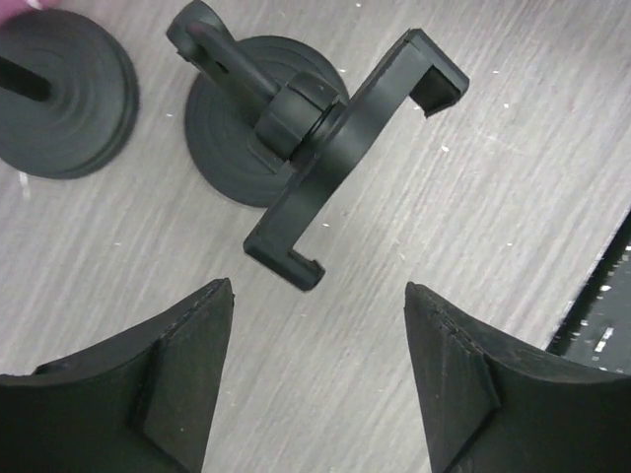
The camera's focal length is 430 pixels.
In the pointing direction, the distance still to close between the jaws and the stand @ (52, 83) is 6.8 in.
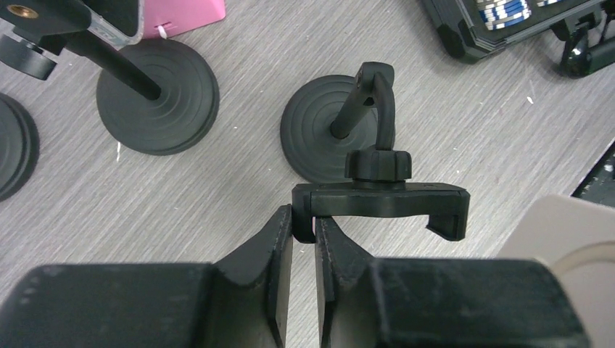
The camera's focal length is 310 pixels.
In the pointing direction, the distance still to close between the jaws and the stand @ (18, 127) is 5.3 in.
